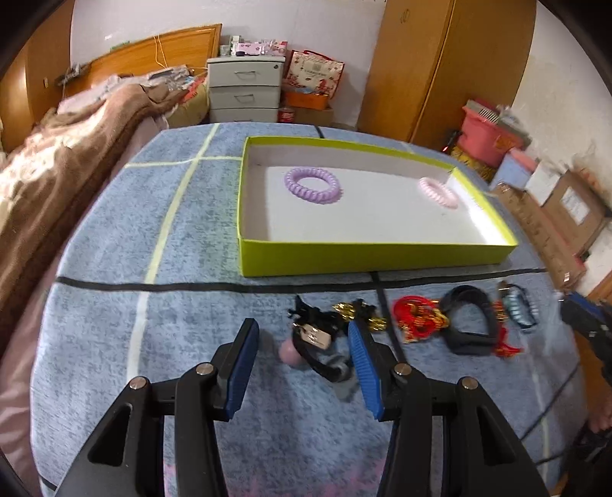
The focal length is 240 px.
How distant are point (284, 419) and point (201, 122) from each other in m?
1.318

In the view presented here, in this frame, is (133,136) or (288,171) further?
(133,136)

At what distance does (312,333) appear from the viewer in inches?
4.71

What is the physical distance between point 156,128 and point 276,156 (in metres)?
0.617

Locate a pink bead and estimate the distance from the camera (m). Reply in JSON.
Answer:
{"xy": [287, 351], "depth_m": 0.113}

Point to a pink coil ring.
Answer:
(438, 192)

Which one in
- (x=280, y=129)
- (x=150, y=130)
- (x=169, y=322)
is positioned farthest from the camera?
(x=150, y=130)

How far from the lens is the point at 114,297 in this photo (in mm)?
118

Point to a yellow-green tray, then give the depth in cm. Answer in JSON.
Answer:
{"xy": [363, 256], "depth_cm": 14.4}

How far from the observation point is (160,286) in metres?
0.131

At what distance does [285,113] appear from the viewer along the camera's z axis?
4.018ft

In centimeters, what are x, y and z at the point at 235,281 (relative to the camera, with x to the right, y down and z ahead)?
(-4.2, 1.2, 14.3)

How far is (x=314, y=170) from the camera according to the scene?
0.742 feet

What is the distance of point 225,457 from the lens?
0.267 ft

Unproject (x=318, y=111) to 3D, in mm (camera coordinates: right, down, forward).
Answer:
(104, -988, 1305)

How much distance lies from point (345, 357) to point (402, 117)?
121.6cm

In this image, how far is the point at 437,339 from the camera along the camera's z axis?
135 mm

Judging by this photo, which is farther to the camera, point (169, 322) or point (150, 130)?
point (150, 130)

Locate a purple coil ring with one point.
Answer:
(313,185)

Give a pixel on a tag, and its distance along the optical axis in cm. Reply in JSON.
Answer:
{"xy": [317, 344], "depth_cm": 11.6}

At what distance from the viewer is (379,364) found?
79 mm

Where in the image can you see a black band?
(470, 324)

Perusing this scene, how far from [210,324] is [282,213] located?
105 mm
